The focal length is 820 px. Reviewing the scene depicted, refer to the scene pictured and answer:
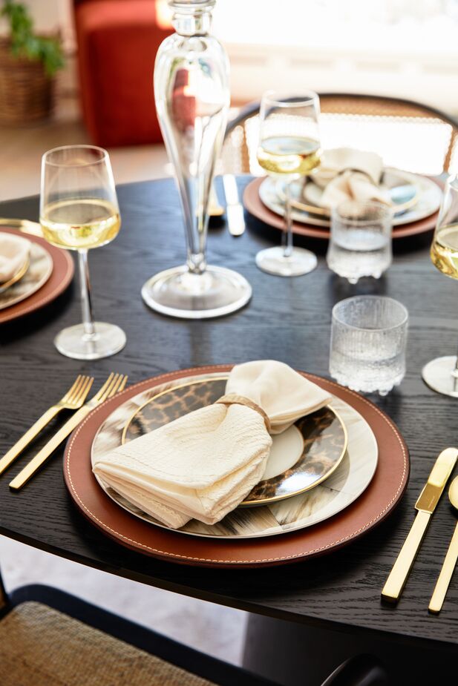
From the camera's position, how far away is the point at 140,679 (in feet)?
3.47

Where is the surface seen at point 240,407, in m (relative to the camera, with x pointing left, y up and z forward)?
(-0.01, -0.07, 0.89)

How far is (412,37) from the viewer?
493 centimetres

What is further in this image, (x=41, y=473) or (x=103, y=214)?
(x=103, y=214)

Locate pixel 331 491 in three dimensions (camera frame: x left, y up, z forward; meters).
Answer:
(-0.10, -0.15, 0.83)

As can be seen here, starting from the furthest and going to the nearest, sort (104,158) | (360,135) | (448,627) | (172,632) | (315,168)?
(360,135) → (172,632) → (315,168) → (104,158) → (448,627)

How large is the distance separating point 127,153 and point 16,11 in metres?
1.04

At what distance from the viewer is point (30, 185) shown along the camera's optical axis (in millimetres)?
3984

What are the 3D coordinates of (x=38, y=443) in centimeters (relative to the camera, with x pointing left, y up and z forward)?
(22, -12, 96)

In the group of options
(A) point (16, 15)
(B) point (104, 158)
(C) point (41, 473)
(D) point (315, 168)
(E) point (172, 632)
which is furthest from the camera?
(A) point (16, 15)

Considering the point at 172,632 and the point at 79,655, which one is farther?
the point at 172,632

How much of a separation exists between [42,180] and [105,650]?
24.9 inches

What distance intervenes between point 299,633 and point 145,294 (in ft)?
2.07

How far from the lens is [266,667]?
1.46m

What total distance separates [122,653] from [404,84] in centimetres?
455

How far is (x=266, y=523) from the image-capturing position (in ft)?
2.59

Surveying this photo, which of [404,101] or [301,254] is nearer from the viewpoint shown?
[301,254]

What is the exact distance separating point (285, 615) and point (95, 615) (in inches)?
19.9

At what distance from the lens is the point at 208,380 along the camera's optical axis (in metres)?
1.01

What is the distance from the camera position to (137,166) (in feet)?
13.7

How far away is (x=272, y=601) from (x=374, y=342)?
1.29 feet

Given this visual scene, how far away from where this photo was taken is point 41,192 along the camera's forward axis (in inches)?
42.6

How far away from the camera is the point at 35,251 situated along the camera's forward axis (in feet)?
4.45
